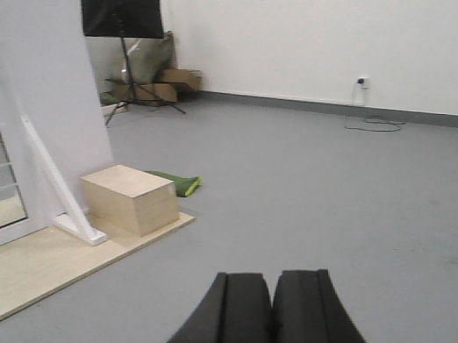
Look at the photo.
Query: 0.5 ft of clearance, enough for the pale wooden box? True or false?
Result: False.
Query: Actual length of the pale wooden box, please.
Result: 1.7 ft.
